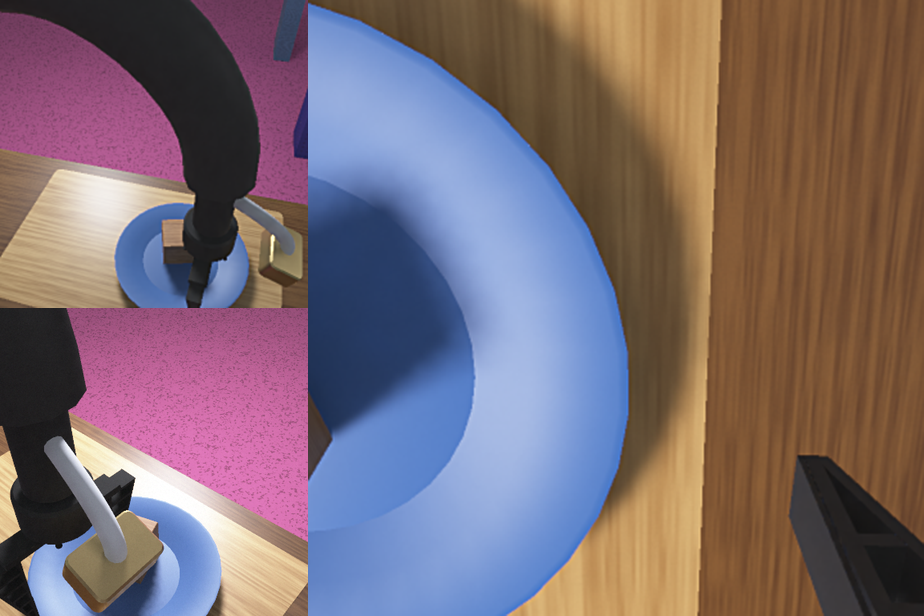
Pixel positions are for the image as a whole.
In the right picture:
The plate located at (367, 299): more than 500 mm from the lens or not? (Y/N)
N

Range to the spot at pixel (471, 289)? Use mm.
228 mm

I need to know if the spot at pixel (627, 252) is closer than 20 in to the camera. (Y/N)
Y

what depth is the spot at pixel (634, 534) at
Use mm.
271 mm

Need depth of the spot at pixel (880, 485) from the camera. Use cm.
26.5 cm

